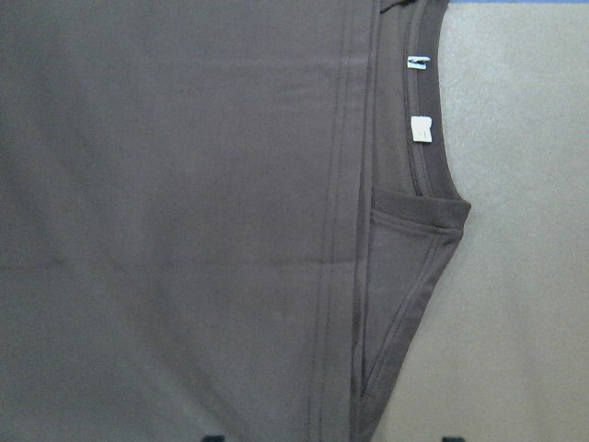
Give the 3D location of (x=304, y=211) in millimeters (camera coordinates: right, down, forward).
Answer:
(5, -5, 273)

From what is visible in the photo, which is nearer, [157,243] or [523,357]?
[523,357]

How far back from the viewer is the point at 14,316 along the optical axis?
0.27 meters

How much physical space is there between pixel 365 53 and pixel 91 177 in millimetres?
215

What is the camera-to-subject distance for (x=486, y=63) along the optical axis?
0.30m

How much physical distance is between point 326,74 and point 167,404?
240 mm

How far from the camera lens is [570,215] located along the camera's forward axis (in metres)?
0.26

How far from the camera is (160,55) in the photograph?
0.33m

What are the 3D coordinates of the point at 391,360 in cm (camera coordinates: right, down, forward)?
(5.4, 7.9, 23.8)

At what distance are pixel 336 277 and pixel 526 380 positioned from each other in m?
0.12

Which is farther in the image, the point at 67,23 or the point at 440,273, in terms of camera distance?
the point at 67,23

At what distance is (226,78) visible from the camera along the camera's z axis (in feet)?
1.04

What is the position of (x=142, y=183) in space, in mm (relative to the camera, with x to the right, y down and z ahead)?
(-106, -25, 293)

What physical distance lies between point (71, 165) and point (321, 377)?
226mm

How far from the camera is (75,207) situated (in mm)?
291

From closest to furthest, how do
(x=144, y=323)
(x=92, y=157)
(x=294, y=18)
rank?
1. (x=144, y=323)
2. (x=92, y=157)
3. (x=294, y=18)

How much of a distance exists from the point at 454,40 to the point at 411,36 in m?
0.03

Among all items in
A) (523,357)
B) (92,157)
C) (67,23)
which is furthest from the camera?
(67,23)

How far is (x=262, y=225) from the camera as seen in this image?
0.27 m

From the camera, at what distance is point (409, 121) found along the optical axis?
0.944 feet

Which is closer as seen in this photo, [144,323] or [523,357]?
[523,357]

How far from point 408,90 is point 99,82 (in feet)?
0.76

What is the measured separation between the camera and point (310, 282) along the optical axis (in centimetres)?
25.7
